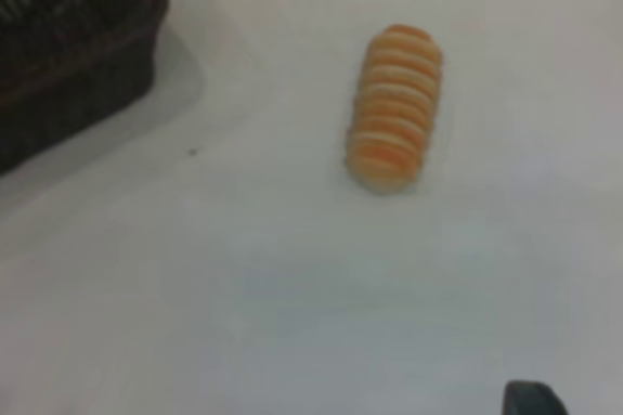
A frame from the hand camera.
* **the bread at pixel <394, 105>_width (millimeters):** 64
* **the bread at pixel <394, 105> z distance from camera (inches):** 19.4
